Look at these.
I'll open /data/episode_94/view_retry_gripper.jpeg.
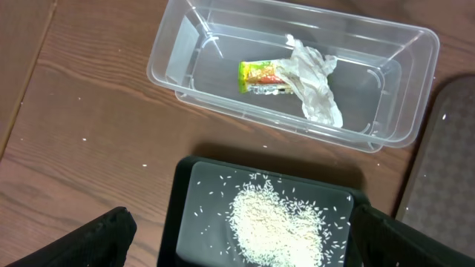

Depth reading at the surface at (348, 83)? 358 millimeters, roughly.
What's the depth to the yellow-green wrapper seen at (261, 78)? About 354 millimeters from the camera.
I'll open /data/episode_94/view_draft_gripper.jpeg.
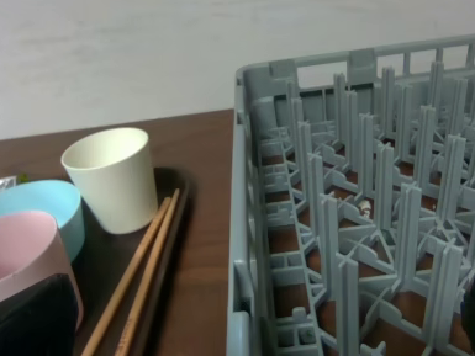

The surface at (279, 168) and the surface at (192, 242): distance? Straight line: 128 millimeters.
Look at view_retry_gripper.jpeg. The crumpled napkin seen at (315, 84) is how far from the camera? 318 millimeters or so.
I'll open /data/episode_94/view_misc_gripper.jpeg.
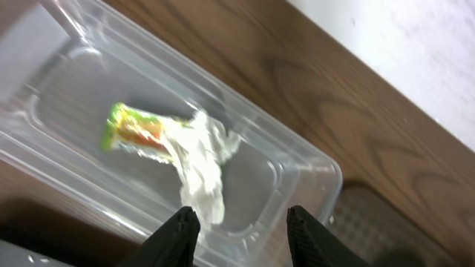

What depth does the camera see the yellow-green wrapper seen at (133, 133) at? The yellow-green wrapper seen at (133, 133) sits about 256 millimeters away.
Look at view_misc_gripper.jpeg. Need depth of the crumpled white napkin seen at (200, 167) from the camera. The crumpled white napkin seen at (200, 167) sits about 240 millimeters away.
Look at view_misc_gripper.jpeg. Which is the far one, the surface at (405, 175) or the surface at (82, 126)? I'd go with the surface at (405, 175).
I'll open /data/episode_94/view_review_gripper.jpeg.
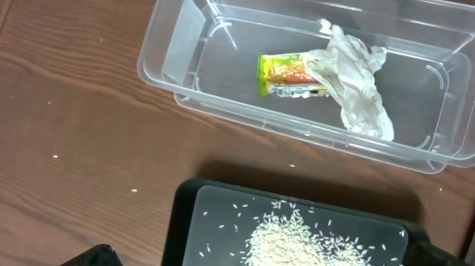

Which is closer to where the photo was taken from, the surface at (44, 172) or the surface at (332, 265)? It looks like the surface at (332, 265) is nearer.
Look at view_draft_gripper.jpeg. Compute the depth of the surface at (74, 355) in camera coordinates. The depth is 286 millimeters.
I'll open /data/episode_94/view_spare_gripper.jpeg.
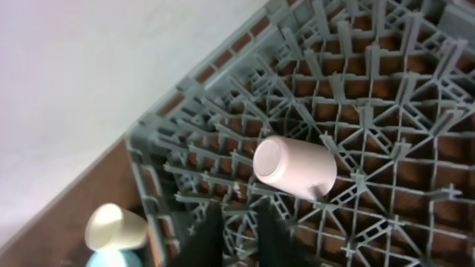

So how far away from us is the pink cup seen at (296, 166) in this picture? Roughly 269 millimeters.
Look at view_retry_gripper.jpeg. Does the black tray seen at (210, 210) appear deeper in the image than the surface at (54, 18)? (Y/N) N
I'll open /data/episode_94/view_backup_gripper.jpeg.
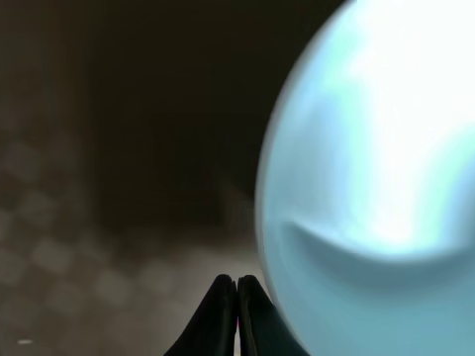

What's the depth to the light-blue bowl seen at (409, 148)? Roughly 130 millimeters from the viewpoint.
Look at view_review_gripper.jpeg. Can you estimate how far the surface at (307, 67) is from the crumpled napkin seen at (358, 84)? Close to 58 millimeters.
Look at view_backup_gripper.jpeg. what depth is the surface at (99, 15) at Roughly 111 millimeters.
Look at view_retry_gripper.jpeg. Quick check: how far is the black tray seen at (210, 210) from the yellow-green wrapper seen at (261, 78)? I get 218 millimeters.
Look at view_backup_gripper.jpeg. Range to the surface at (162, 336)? It's about 125 millimeters away.
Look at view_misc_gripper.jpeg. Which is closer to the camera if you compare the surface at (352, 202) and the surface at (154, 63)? The surface at (154, 63) is closest.
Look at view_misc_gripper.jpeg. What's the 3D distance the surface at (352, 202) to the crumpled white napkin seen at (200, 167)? roughly 231 millimeters
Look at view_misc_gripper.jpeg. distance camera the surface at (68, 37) It's about 257 millimeters away.
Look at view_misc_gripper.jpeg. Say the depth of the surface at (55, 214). The depth is 254 millimeters.
